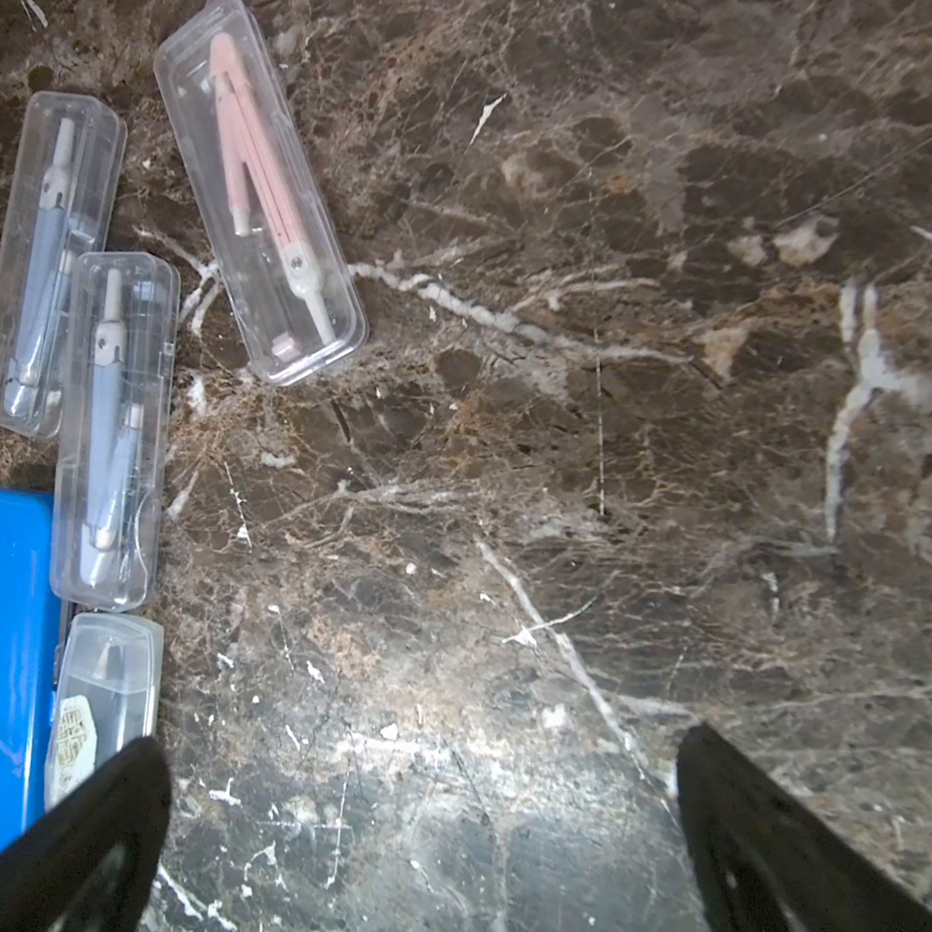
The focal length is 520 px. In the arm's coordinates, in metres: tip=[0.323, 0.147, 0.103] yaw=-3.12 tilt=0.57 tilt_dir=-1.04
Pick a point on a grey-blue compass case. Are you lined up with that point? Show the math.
Grey-blue compass case: at (46, 259)
Where the gripper would land: (500, 626)
Offset right in the image ≈ -0.200 m
Offset up in the image ≈ 0.138 m
Image right, in the arm's axes = (cos(yaw), sin(yaw)) = (cos(-3.12), sin(-3.12)) = (-1.000, -0.022)
Image up, in the arm's axes = (-sin(yaw), cos(yaw)) = (0.022, -1.000)
Move = offset right × image right + offset up × image up = -0.200 × (-1.000, -0.022) + 0.138 × (0.022, -1.000) = (0.203, -0.134) m
New position = tip + move = (0.323, 0.147) + (0.203, -0.134) = (0.526, 0.013) m
Length of the move = √(0.203² + (-0.134)²) = 0.243 m
Lined up (within 0.02 m)? 0.243 ≥ 0.02, so no
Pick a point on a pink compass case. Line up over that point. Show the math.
Pink compass case: at (262, 193)
Where the gripper would land: (500, 626)
Offset right in the image ≈ -0.088 m
Offset up in the image ≈ 0.148 m
Image right, in the arm's axes = (cos(yaw), sin(yaw)) = (cos(-3.12), sin(-3.12)) = (-1.000, -0.022)
Image up, in the arm's axes = (-sin(yaw), cos(yaw)) = (0.022, -1.000)
Move = offset right × image right + offset up × image up = -0.088 × (-1.000, -0.022) + 0.148 × (0.022, -1.000) = (0.091, -0.146) m
New position = tip + move = (0.323, 0.147) + (0.091, -0.146) = (0.414, 0.001) m
Length of the move = √(0.091² + (-0.146)²) = 0.172 m
Lined up before moving (within 0.02 m)? 0.172 ≥ 0.02, so no
